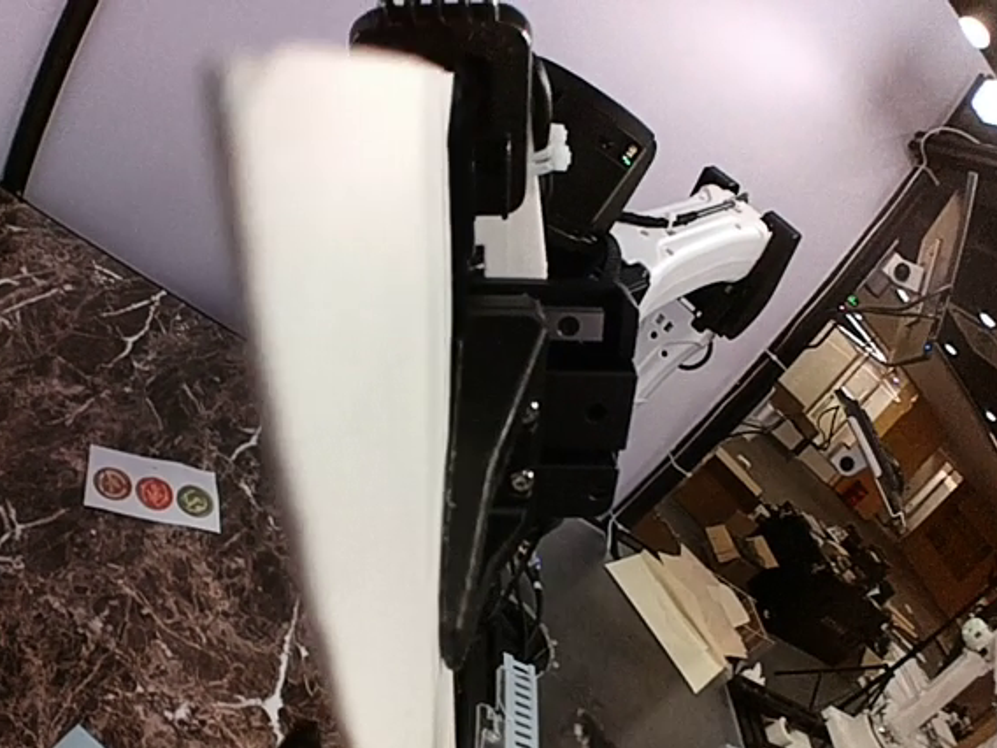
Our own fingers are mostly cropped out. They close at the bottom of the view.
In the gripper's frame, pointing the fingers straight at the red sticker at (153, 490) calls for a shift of 23 cm to the left and 15 cm down.
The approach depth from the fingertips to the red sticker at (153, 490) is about 33 cm.
